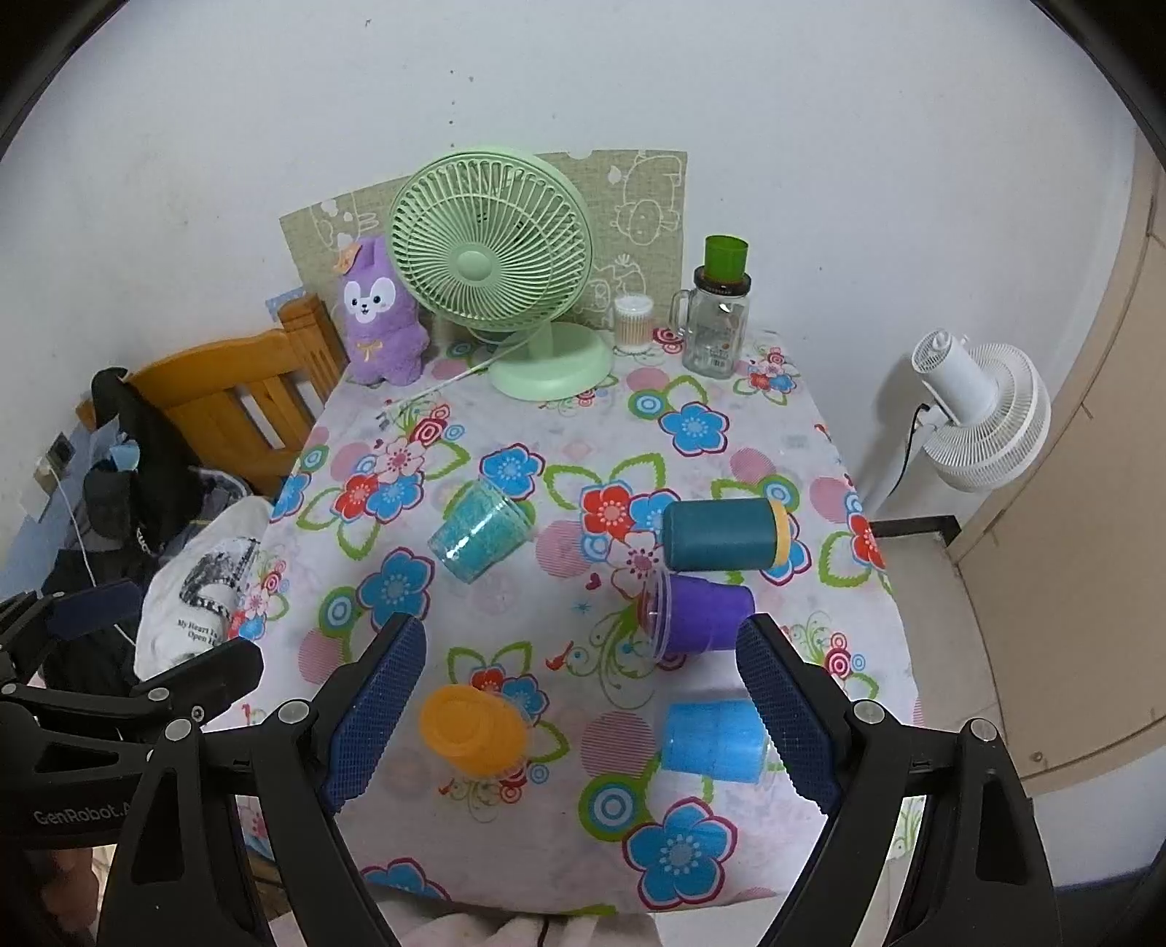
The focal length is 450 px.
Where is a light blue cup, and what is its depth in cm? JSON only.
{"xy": [487, 524], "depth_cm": 38.0}
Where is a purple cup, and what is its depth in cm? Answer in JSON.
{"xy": [690, 613], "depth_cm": 31.2}
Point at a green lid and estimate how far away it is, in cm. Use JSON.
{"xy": [726, 254], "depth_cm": 44.5}
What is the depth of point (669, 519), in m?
0.387
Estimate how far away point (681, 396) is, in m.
0.555
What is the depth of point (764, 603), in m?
0.376
